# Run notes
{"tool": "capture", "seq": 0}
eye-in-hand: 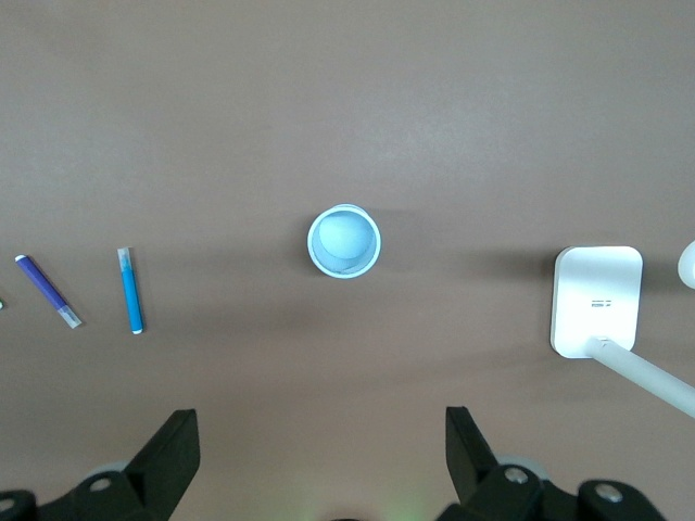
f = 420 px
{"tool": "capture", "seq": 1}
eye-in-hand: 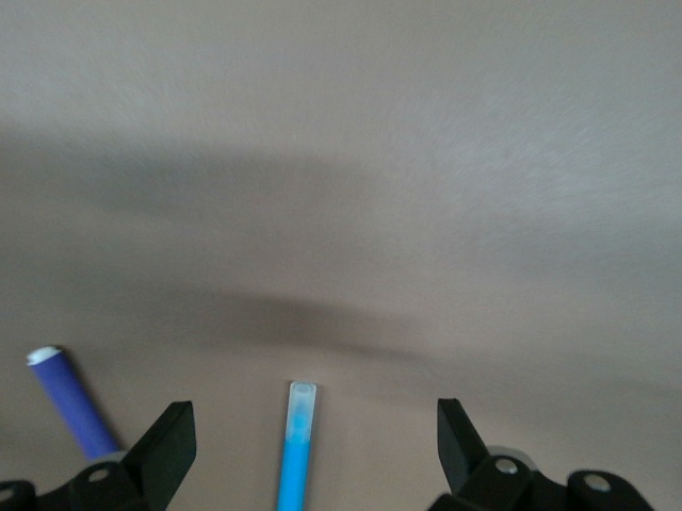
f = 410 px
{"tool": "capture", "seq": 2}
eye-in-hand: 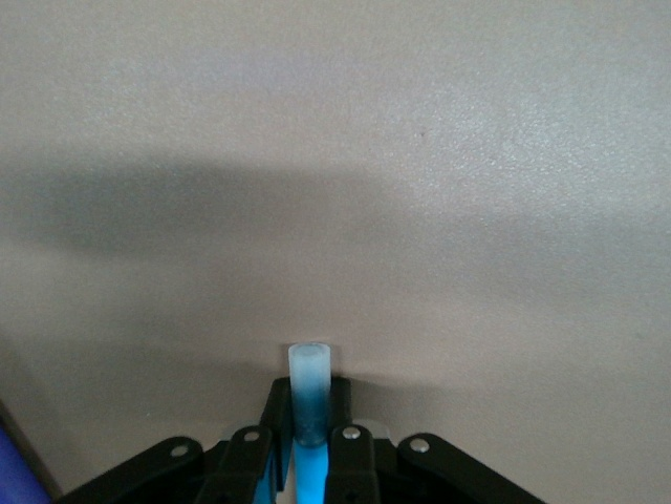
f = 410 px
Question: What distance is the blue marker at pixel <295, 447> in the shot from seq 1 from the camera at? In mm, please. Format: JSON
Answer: {"value_mm": 240}

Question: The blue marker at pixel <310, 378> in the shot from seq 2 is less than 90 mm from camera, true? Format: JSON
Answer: {"value": false}

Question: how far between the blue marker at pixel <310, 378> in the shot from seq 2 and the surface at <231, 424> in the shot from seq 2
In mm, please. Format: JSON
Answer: {"value_mm": 43}

